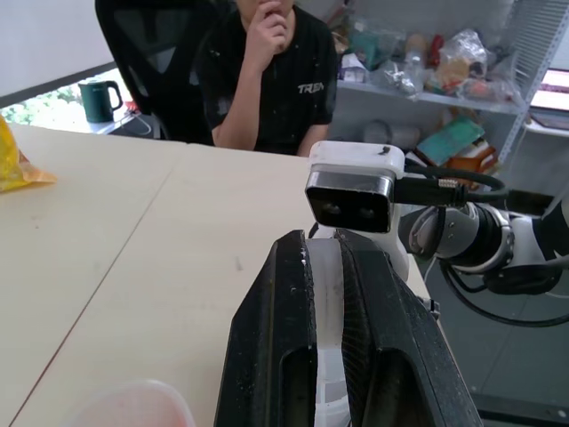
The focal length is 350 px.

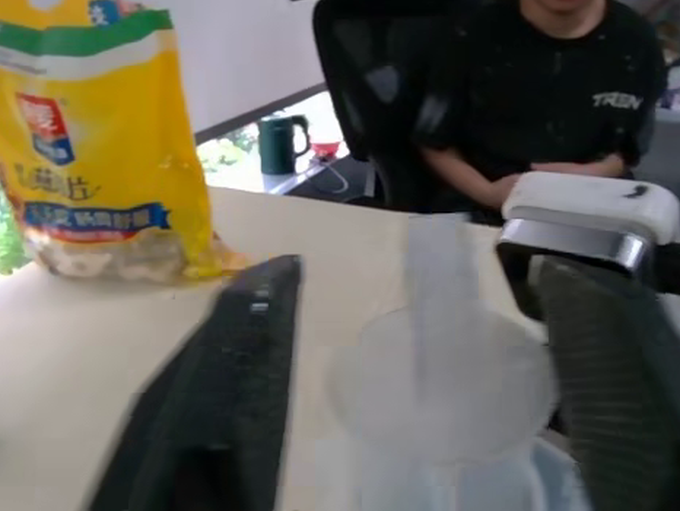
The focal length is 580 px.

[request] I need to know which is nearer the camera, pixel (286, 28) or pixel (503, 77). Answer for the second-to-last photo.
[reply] Pixel (286, 28) is closer to the camera.
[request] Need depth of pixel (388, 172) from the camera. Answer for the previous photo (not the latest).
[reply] Estimated at 151 mm.
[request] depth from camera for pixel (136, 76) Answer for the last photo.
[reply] That's 469 mm.
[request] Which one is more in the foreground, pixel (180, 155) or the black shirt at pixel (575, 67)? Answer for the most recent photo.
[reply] Pixel (180, 155) is the nearer one.
